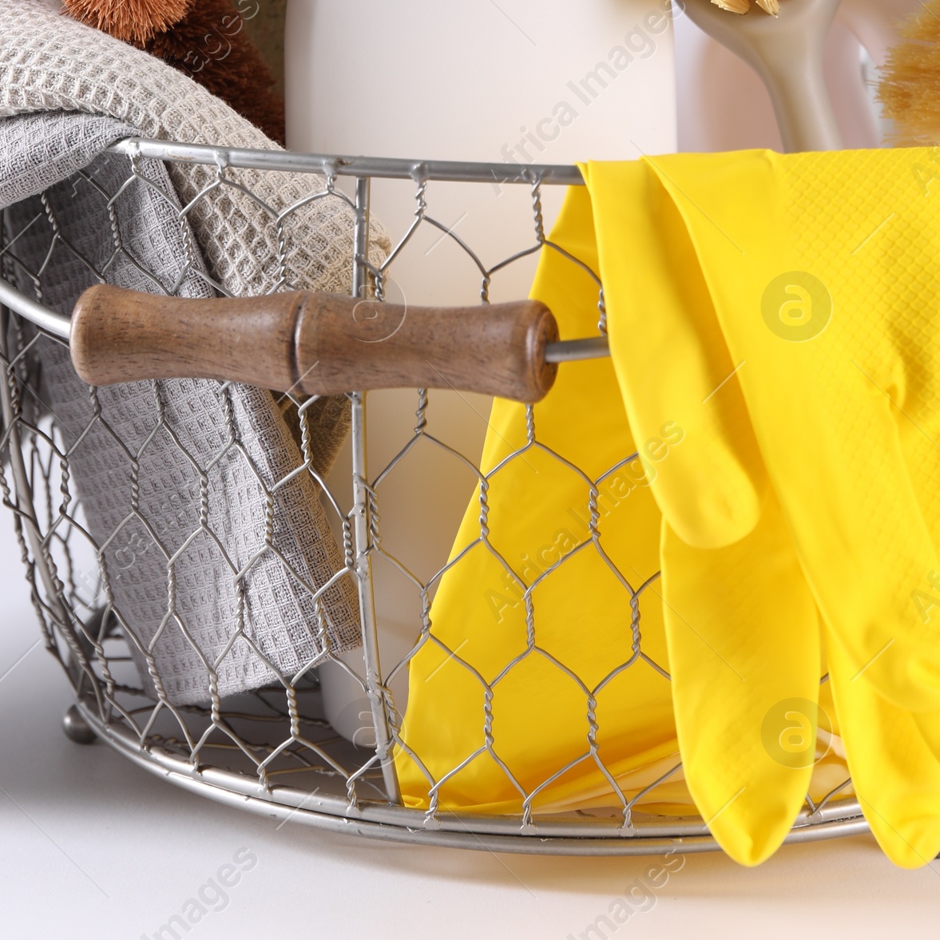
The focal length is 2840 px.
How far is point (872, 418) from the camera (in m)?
0.598
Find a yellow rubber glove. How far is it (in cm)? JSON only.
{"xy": [547, 596], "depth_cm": 64.0}
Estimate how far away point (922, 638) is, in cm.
58.5
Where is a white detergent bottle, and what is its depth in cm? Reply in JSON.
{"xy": [462, 33], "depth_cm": 67.5}
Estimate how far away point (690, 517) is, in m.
0.587
